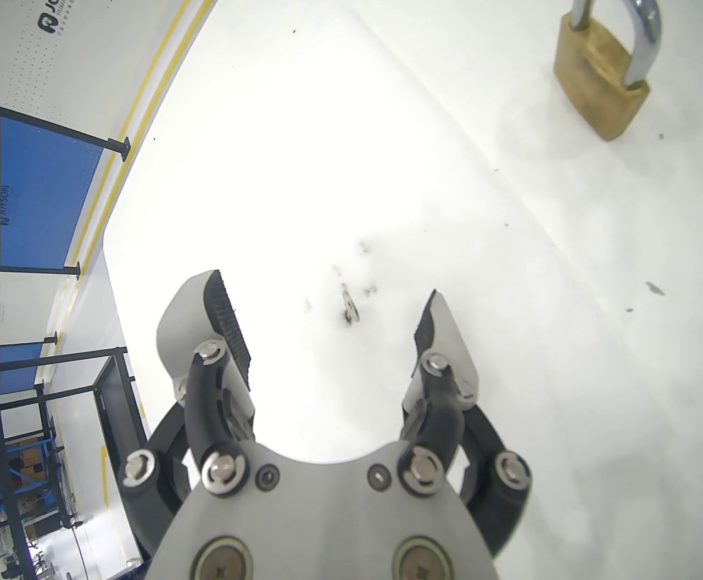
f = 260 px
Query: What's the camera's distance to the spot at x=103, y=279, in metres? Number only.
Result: 1.98
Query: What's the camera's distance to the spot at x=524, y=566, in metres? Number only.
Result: 0.12
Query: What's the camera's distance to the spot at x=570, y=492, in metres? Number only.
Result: 0.11
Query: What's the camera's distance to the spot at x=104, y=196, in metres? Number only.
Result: 1.96
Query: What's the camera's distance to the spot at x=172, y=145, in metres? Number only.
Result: 0.30
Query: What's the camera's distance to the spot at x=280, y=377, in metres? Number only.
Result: 0.20
